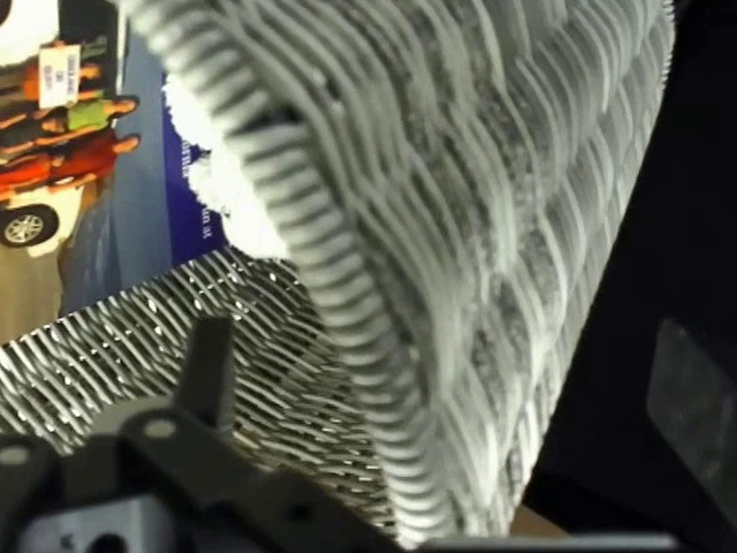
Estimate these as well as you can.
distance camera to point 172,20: 10 cm.
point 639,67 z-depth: 28 cm.
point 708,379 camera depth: 15 cm.
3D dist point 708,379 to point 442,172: 6 cm.
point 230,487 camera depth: 10 cm.
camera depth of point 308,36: 12 cm.
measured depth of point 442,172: 14 cm.
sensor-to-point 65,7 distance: 29 cm.
